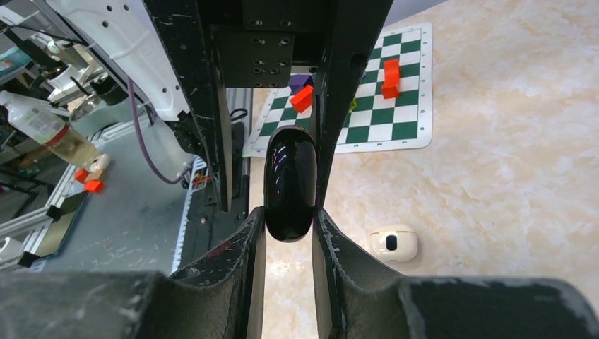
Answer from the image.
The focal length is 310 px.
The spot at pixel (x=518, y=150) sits 38.0 cm from the camera.
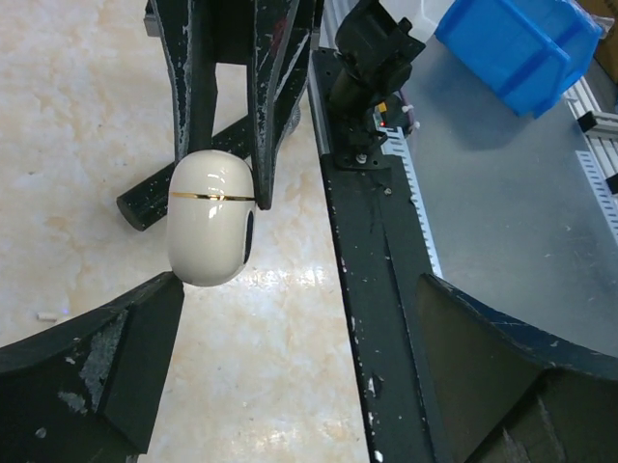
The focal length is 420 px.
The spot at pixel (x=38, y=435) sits 6.8 cm from the camera.
